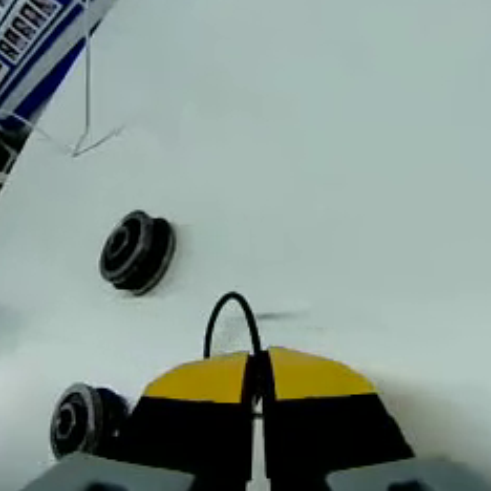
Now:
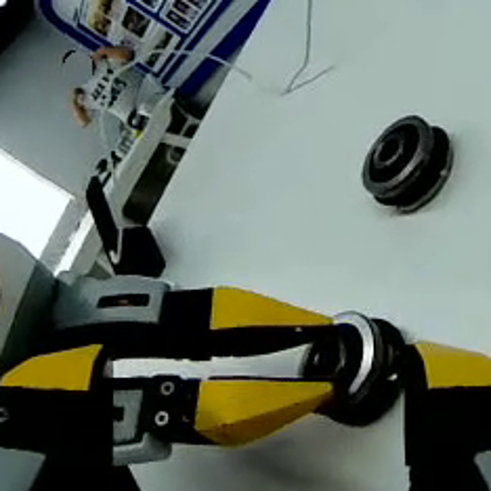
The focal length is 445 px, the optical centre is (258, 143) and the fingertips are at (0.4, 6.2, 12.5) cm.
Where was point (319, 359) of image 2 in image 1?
[60, 422]
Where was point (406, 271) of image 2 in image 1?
[123, 348]
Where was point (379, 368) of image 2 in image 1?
[101, 428]
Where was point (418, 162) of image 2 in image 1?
[139, 254]
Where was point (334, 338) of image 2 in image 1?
[68, 405]
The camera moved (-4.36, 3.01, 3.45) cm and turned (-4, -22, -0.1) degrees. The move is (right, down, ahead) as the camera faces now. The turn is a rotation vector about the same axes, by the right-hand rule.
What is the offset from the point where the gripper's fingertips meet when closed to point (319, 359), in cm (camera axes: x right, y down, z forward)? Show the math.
Match in image 1: (60, 422)
Lens distortion: too large to triangulate
Depth ≈ 14.8 cm
Right of the camera ≈ 2.3 cm
Down from the camera ≈ 7.9 cm
From the fingertips = (right, down, depth) - fingertips = (2.3, 7.9, 14.8) - (0.4, 6.2, 12.5) = (1.9, 1.7, 2.3) cm
Between the fingers? no
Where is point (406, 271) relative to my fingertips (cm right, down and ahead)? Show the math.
Match in image 1: (123, 348)
Lens distortion: too large to triangulate
Depth ≈ 16.8 cm
Right of the camera ≈ 6.0 cm
Down from the camera ≈ 5.2 cm
From the fingertips = (right, down, depth) - fingertips = (6.0, 5.2, 16.8) - (0.4, 6.2, 12.5) = (5.6, -1.0, 4.3) cm
Between the fingers? no
